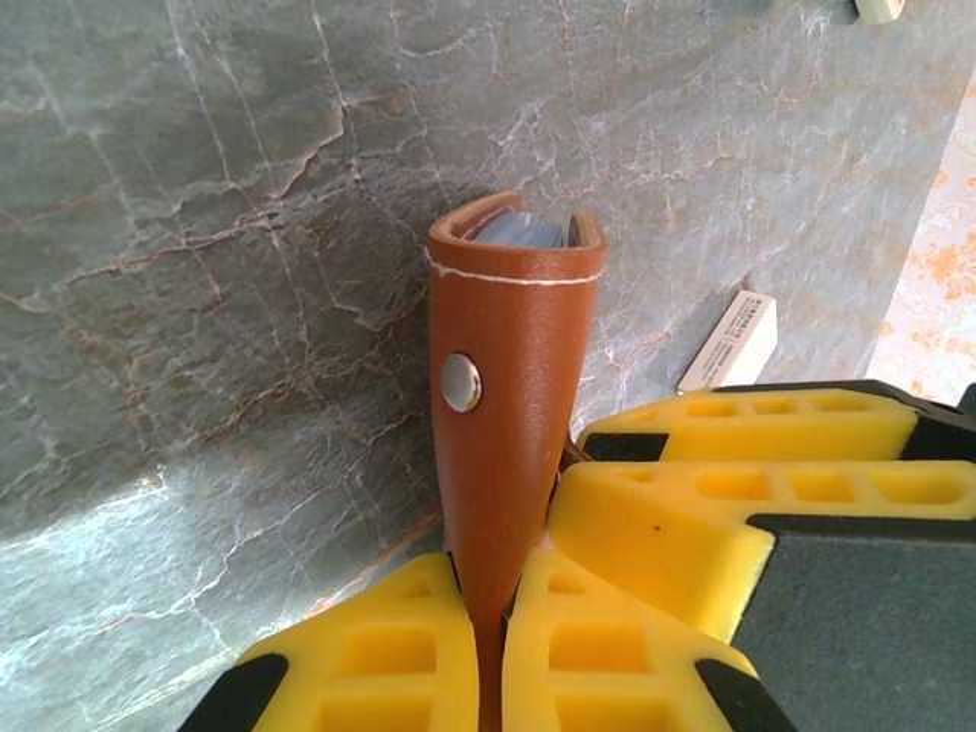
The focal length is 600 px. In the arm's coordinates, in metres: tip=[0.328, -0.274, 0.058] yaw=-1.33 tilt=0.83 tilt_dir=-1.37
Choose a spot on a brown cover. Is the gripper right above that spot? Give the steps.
Brown cover: pixel (510, 308)
Spot straight below the gripper: (323, 472)
Gap right in the picture ≈ -0.005 m, after correcting for the viewing angle (in raw pixels, the point is right of the landing spot)
Gap up in the picture ≈ 0.051 m
Picture right, in the arm's axes = (cos(yaw), sin(yaw)) = (cos(-1.33), sin(-1.33)) = (0.238, -0.971)
Picture up, in the arm's axes = (-sin(yaw), cos(yaw)) = (0.971, 0.238)
Move = gap right × picture right + gap up × picture up = -0.005 × (0.238, -0.971) + 0.051 × (0.971, 0.238) = (0.048, 0.017) m
Goal = tip + move = (0.328, -0.274) + (0.048, 0.017) = (0.376, -0.257) m
Distance to move = √(0.048² + 0.017²) = 0.051 m
Lined up (within 0.02 m)? 0.051 ≥ 0.02, so no
